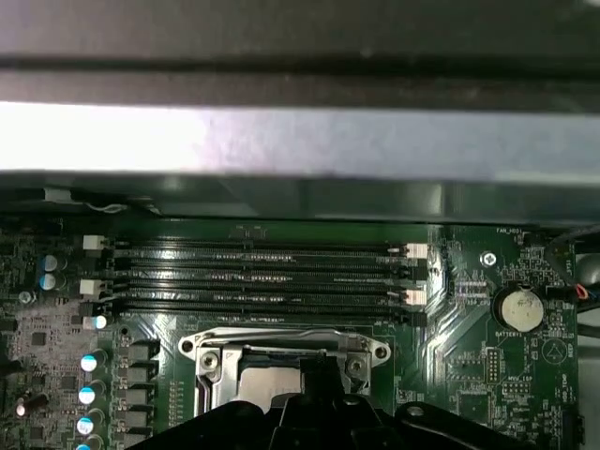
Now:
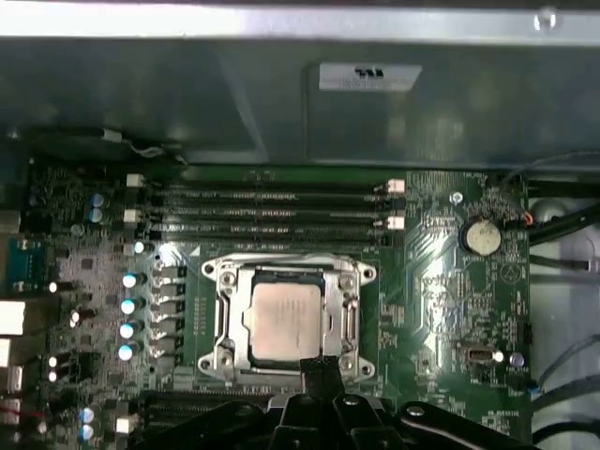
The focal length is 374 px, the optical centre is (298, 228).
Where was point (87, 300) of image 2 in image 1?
[39, 383]
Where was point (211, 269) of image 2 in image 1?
[189, 346]
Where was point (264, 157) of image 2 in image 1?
[253, 210]
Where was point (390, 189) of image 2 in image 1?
[409, 255]
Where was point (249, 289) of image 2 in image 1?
[236, 374]
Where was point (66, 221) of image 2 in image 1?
[14, 286]
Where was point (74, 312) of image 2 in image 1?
[21, 401]
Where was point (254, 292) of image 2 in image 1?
[241, 377]
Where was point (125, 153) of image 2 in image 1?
[82, 208]
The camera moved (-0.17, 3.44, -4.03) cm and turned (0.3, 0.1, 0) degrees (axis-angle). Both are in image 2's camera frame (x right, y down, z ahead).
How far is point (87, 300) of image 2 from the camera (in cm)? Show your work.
Match in image 1: (39, 383)
Lens distortion: small
Without the rotation = (39, 383) rotated by (-0.3, -0.1, 0) degrees = (37, 385)
Disparity in y = 385 − 300 = 85 px
Pixels from centre = 385 − 228 = 157 px
Depth = (focal length × move down − pixels from centre × move ahead) / disparity = (374 × 3.44 − 157 × (-4.03)) / 85 = (1286.56 − (-632.71)) / 85 = 1919.27 / 85 = 22.6 cm
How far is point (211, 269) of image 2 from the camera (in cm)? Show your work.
Match in image 1: (189, 346)
Lens distortion: small
Without the rotation = (189, 346) rotated by (-0.3, -0.1, 0) degrees = (188, 348)
Disparity in y = 348 − 269 = 79 px
Pixels from centre = 348 − 228 = 120 px
Depth = (focal length × move down − pixels from centre × move ahead) / disparity = (374 × 3.44 − 120 × (-4.03)) / 79 = (1286.56 − (-483.6)) / 79 = 1770.16 / 79 = 22.4 cm
